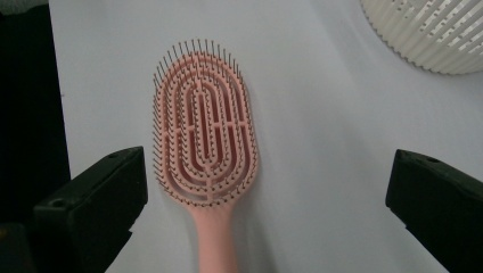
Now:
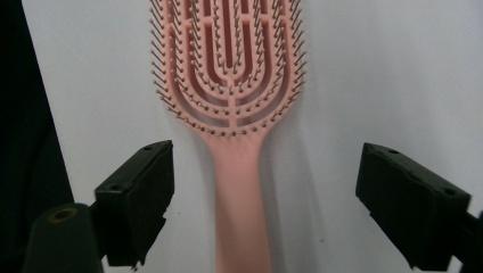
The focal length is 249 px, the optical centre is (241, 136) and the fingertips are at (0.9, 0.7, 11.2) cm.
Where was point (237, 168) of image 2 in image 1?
[213, 231]
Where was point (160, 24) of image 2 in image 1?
[158, 132]
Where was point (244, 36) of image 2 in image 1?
[216, 137]
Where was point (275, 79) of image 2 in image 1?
[238, 163]
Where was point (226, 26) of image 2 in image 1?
[203, 131]
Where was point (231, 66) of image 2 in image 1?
[208, 157]
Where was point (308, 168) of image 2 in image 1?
[272, 229]
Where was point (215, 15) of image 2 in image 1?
[196, 124]
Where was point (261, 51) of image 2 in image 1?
[228, 145]
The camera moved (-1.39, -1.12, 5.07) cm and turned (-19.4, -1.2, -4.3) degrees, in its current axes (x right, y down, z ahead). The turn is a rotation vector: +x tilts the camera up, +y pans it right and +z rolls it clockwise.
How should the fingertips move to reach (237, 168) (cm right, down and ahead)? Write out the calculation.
Same point in image 1: (213, 231)
Lens distortion: small
With the camera's turn undone = (213, 231) rotated by (19.4, 1.2, 4.3) degrees = (216, 140)
Parallax in y = 140 − 168 = -28 px
Pixels from centre = 140 − 136 = 4 px
Depth = (focal length × move down − pixels from centre × move ahead) ÷ parallax = (249 × (-1.12) − 4 × 5.07) ÷ (-28) = (-278.88 − 20.28) ÷ (-28) = -299.16 ÷ (-28) = 10.7 cm
Right of the camera = (x − centre x) × depth ÷ focal length = (237 − 241) × 10.7 ÷ 249 = -0.2 cm
Down from the camera = (y − centre y) × depth ÷ focal length = (168 − 136) × 10.7 ÷ 249 = 1.4 cm
Offset = (right, down, depth) − fingertips = (-0.2, 1.4, 10.7) − (0.9, 0.7, 11.2) = (-1.1, 0.7, -0.5) cm
Between the fingers? yes
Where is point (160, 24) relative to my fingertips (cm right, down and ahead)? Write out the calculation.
Same point in image 1: (158, 132)
Lens distortion: small, but the parallax is too slight for a reliable depth
Depth by eye ≈ 12.5 cm
Right of the camera = (x − centre x) × depth ÷ focal length = (160 − 241) × 12.5 ÷ 249 = -4.1 cm
Down from the camera = (y − centre y) × depth ÷ focal length = (24 − 136) × 12.5 ÷ 249 = -5.6 cm
Offset = (right, down, depth) − fingertips = (-4.1, -5.6, 12.5) − (0.9, 0.7, 11.2) = (-5.0, -6.3, 1.3) cm
Between the fingers? no
